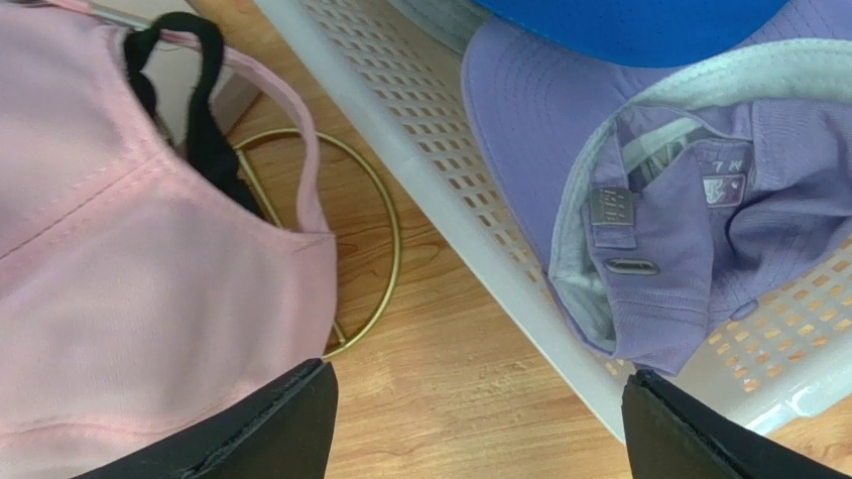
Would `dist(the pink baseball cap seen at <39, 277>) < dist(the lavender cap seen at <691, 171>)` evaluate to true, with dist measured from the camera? yes
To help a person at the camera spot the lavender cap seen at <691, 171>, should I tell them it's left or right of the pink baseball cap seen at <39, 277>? right
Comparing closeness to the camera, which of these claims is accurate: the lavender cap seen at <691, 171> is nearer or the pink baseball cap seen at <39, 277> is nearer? the pink baseball cap is nearer
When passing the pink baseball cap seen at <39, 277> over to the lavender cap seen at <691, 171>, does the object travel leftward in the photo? no
